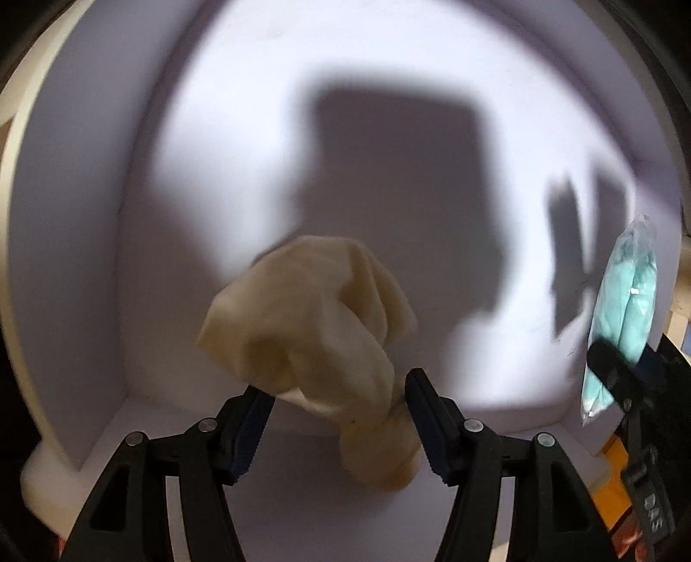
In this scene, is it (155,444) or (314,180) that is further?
(314,180)

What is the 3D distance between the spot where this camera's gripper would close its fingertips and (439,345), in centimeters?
5.3

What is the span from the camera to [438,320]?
0.422 ft

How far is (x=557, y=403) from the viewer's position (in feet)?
0.589

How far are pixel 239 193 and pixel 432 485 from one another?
0.631ft

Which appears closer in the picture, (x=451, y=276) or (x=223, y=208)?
(x=223, y=208)

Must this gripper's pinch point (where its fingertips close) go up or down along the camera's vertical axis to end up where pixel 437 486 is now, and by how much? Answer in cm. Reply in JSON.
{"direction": "down", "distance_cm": 8.3}

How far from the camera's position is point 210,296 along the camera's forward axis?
0.357 feet

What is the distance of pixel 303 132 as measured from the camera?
94 mm

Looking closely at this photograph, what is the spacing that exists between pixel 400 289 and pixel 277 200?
2.48 inches

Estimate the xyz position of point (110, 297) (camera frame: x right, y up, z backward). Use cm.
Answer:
(-11.6, 0.2, -9.9)

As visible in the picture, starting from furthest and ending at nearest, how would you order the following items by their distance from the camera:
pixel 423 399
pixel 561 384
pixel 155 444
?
pixel 561 384 → pixel 423 399 → pixel 155 444

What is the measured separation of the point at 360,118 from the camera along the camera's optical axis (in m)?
0.095

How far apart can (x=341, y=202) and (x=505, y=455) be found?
110mm

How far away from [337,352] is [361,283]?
0.092 feet

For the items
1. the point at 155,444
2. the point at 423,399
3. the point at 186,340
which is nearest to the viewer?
the point at 155,444

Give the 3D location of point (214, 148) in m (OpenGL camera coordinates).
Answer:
(-0.053, 0.064, -0.090)

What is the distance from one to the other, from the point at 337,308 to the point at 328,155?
0.063 metres

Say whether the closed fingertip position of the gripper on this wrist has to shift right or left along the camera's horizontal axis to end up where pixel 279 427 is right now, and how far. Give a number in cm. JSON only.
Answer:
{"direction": "left", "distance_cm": 3.5}

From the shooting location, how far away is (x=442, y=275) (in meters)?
0.121

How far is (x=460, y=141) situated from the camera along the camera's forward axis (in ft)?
0.336

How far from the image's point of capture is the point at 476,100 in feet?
0.314

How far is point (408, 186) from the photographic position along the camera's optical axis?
0.107m

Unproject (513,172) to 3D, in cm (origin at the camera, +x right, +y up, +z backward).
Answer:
(9.3, 6.9, -10.9)

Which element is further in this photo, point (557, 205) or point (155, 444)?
point (557, 205)

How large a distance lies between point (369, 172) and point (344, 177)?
1.1cm

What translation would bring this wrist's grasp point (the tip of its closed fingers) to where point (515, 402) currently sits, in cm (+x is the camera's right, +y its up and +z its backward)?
(13.4, -4.2, -3.1)
